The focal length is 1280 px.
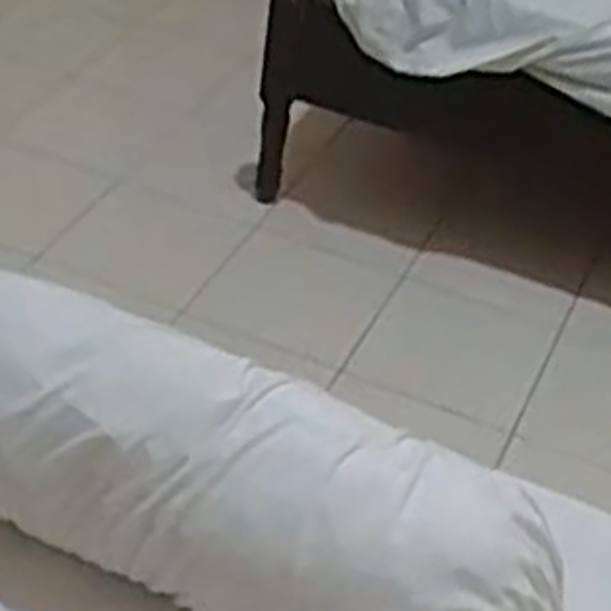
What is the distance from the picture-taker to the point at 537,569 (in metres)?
0.983

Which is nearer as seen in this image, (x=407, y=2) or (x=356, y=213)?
(x=407, y=2)

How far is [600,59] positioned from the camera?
2036 millimetres

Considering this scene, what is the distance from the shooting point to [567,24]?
2069 mm

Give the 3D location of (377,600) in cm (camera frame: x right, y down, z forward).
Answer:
(5.4, 22.2, 96.5)

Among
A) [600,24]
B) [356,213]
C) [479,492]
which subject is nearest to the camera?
[479,492]

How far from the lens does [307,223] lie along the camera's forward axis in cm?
242.9

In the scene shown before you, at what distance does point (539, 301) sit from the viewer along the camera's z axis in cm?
230.4

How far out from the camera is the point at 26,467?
1044 millimetres

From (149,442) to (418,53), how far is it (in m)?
1.323

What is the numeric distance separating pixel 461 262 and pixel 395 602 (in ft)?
4.900

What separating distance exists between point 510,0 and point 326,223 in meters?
0.561

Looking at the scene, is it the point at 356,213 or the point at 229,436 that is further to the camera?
the point at 356,213

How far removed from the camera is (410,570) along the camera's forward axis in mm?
972

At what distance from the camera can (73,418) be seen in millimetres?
1030

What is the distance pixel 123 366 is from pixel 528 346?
4.097 ft

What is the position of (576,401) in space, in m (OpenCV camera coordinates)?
(0.438, 0.155, 2.094)

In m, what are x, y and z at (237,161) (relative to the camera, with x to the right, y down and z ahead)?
(-0.138, -0.290, 2.576)

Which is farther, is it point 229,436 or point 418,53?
point 418,53

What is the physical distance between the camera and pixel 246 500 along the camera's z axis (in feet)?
3.274

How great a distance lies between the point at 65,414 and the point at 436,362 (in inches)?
46.72

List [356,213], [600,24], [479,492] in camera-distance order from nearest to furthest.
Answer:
[479,492] < [600,24] < [356,213]

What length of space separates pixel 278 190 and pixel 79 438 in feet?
4.989
